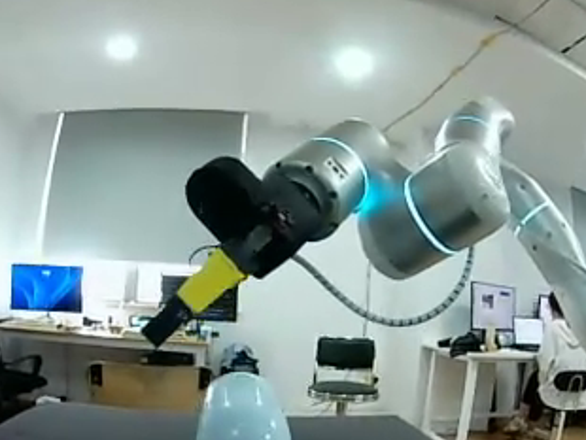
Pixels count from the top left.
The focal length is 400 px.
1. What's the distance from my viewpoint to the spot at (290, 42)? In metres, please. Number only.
2.28
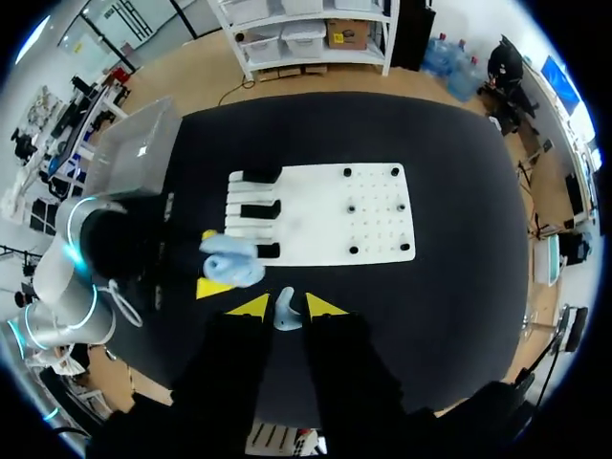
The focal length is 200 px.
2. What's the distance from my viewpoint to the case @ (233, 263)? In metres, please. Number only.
0.16
